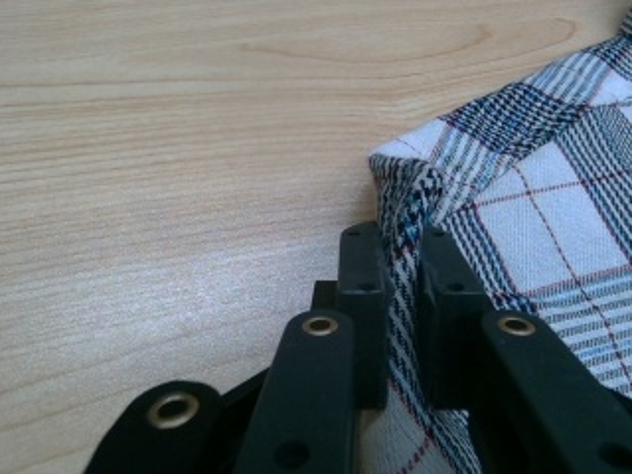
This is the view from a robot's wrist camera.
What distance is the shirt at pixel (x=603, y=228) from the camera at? Maybe 11.7cm.
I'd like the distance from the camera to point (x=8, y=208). About 12.0cm.
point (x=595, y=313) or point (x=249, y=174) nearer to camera I'd say point (x=595, y=313).
